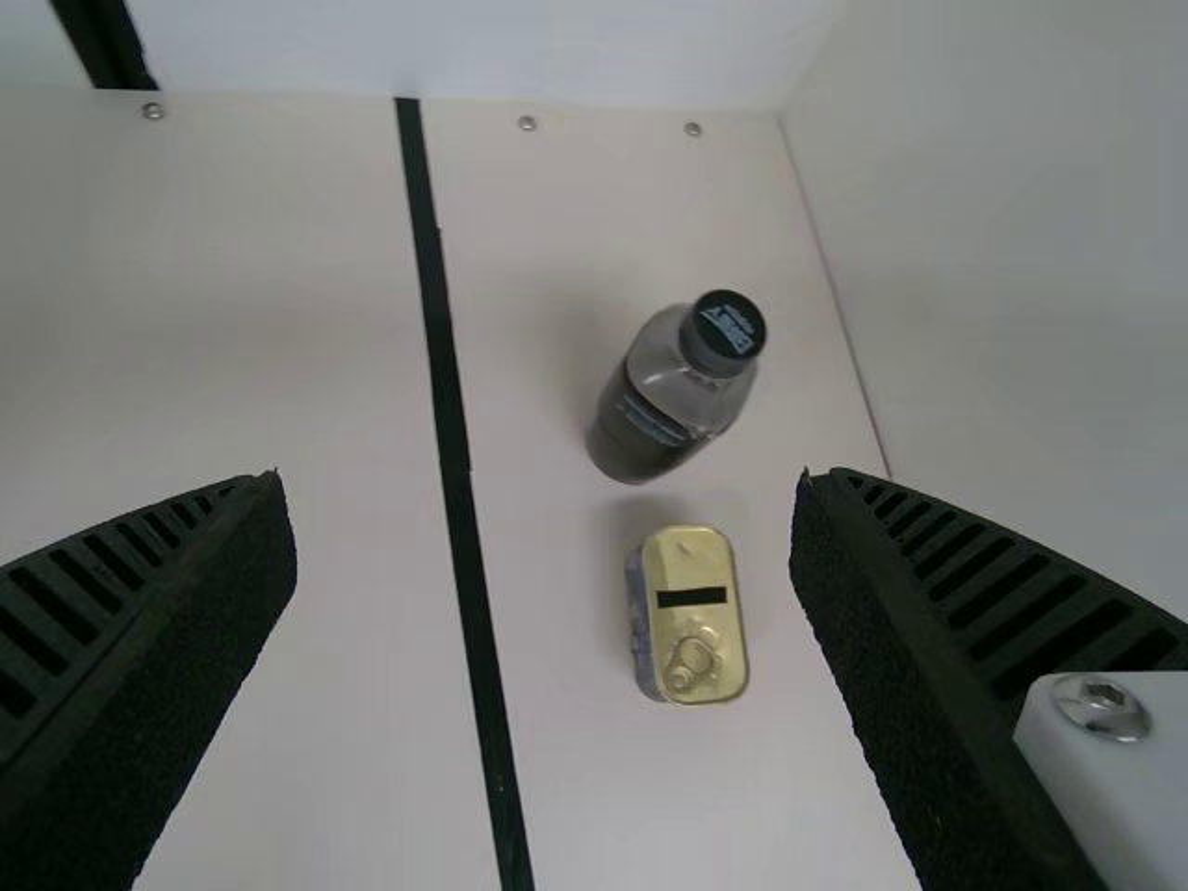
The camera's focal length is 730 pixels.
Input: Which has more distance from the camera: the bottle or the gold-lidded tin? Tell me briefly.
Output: The gold-lidded tin is farther.
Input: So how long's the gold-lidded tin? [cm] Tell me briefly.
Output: Best guess, 10.0 centimetres.
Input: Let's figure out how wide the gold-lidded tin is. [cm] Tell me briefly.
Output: 6.3 centimetres
